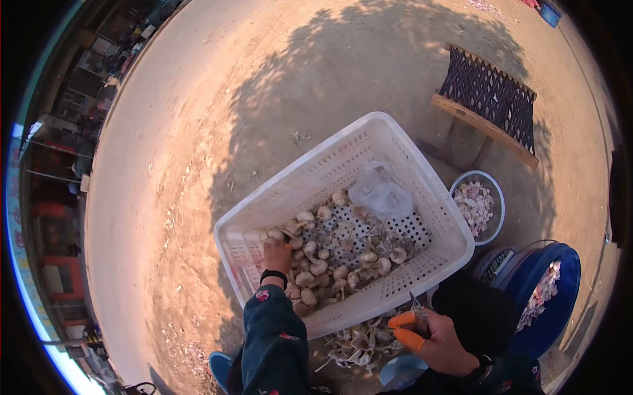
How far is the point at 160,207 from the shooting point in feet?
4.106

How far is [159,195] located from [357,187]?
154.9 centimetres

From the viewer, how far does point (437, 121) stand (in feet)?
2.080

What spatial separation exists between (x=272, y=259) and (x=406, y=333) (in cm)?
40.3

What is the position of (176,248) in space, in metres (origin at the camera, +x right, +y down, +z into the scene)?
(-0.966, 0.351, 1.123)

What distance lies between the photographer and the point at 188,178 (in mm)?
1132

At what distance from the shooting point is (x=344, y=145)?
1.466 feet

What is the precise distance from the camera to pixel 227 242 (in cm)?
52.0

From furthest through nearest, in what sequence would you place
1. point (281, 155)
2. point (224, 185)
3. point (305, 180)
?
point (224, 185) → point (281, 155) → point (305, 180)

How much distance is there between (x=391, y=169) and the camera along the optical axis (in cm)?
55.3

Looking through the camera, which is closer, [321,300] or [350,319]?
[350,319]

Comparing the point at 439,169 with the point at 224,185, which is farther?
the point at 224,185

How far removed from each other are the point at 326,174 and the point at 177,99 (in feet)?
5.683

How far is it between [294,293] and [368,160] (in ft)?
1.532

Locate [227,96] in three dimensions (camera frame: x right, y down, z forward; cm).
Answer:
(-57.5, -65.1, 110.6)

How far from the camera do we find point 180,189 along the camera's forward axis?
3.849 ft

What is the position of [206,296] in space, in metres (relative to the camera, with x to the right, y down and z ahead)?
(-0.639, 0.573, 0.942)

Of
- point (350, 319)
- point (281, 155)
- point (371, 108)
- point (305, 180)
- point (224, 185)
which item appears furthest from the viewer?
point (224, 185)

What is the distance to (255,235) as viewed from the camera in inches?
25.80

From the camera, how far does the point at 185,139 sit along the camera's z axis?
1.214m

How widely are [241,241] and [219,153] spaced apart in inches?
25.50

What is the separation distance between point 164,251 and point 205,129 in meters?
0.977
